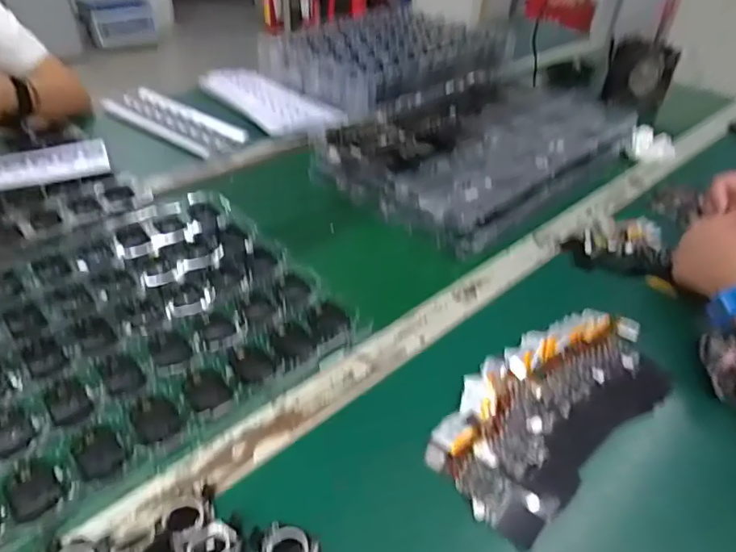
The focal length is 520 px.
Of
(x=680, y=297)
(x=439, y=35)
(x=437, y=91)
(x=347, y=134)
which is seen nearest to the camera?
(x=680, y=297)

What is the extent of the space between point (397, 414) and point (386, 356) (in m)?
0.069

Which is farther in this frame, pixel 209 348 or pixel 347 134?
pixel 347 134

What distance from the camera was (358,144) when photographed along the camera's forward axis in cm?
73.7

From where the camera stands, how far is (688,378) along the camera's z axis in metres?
0.501

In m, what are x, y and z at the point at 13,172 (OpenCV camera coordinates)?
(-0.481, -0.141, 0.703)

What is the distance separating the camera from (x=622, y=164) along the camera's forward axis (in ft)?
2.878

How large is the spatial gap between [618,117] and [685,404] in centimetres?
52.4

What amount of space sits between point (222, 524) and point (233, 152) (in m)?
0.602

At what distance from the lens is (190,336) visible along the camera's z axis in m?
0.503

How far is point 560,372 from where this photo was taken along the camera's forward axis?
1.630 ft

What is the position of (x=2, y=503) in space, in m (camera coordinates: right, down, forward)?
(-0.264, 0.164, 0.373)

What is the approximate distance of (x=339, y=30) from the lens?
1177mm

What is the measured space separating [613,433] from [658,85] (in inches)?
35.86

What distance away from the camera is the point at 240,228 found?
0.653 meters

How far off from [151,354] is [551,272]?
0.459 meters

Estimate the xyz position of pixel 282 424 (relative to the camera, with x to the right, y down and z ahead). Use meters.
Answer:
(-0.073, 0.128, 0.444)

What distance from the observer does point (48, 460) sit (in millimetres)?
400

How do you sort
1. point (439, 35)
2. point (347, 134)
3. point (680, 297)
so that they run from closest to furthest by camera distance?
1. point (680, 297)
2. point (347, 134)
3. point (439, 35)

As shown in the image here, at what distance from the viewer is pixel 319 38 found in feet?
3.658

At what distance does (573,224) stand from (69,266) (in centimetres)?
63.5

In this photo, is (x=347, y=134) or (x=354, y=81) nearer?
(x=347, y=134)

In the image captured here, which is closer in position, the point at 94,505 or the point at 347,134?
the point at 94,505
